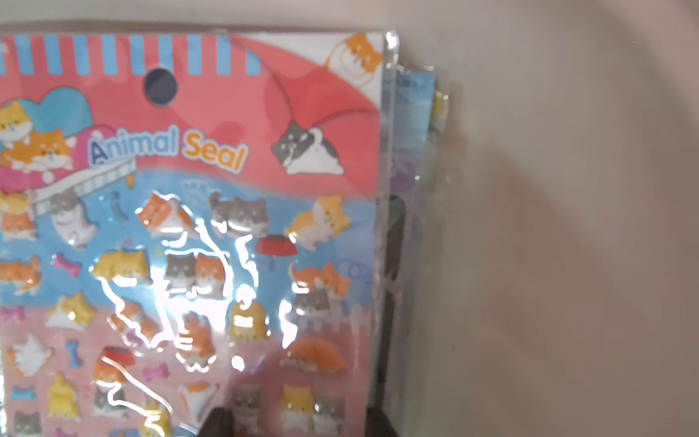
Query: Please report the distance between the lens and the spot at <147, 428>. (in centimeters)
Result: 10.1
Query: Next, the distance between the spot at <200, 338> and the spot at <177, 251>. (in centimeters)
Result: 2.1
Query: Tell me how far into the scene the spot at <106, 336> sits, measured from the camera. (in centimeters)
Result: 9.8
